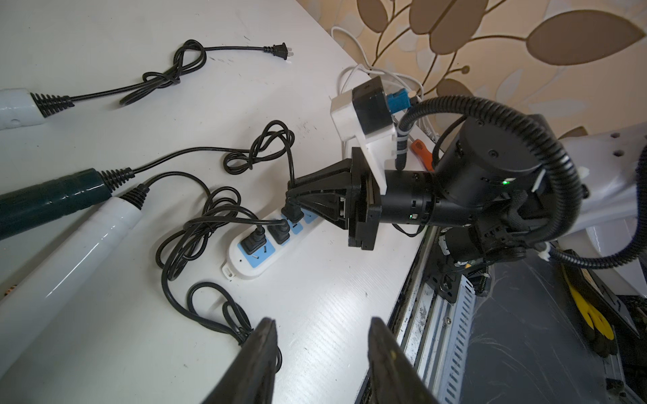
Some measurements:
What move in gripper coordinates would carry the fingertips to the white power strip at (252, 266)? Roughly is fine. Left: 8 cm, down: 10 cm and forward: 15 cm.
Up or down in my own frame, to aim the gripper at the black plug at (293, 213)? Down.
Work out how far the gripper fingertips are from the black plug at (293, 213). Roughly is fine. 20 cm.
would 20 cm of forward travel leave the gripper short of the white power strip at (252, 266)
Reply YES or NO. NO.
